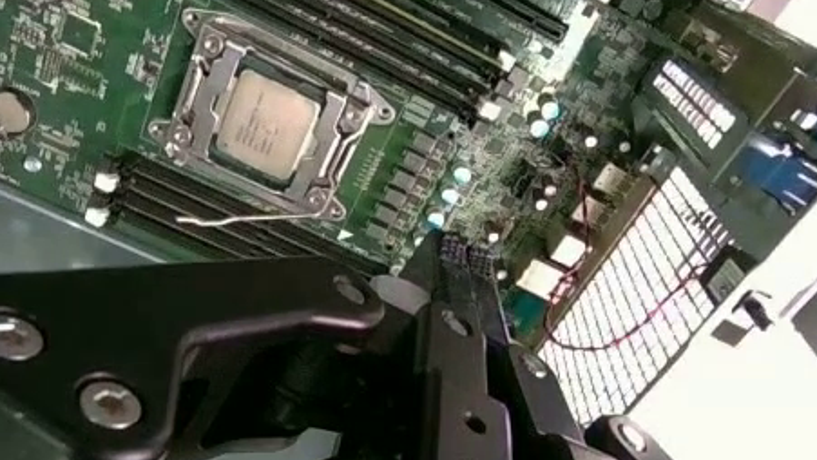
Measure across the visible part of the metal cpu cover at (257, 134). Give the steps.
Actual span ≈ 7.6 cm
Endpoints: (234, 187), (298, 45)
Span in pixels = sqrt((298 - 234)^2 + (187 - 45)^2) = 156 px
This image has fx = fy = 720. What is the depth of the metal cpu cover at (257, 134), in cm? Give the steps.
Depth = focal length * actual span / span in pixels = 720 * 7.6 / 156 = 35.1 cm
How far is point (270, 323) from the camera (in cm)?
9.7
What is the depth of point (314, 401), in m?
0.107
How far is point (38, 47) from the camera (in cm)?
32.7
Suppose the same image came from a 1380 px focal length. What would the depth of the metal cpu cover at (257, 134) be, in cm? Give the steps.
Depth = focal length * actual span / span in pixels = 1380 * 7.6 / 156 = 67.2 cm
